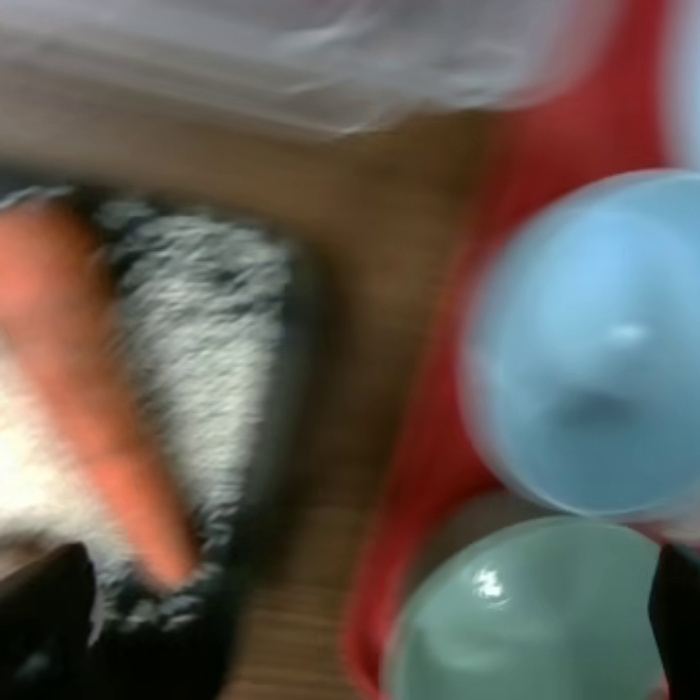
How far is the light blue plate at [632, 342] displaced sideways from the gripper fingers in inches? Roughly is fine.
Right: 4 inches
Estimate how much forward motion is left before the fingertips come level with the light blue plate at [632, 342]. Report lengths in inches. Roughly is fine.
Around 6 inches
